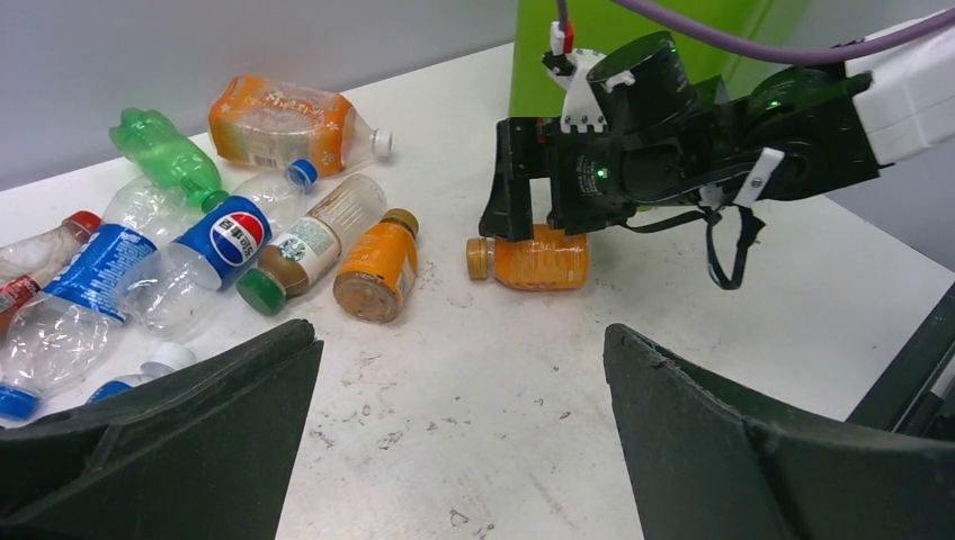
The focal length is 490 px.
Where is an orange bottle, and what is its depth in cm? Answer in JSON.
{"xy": [542, 263], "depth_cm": 46.0}
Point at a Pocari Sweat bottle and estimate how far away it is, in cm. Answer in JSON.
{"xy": [57, 338], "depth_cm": 39.0}
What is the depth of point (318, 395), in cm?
40.6
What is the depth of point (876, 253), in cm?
58.1
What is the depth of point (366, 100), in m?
0.687
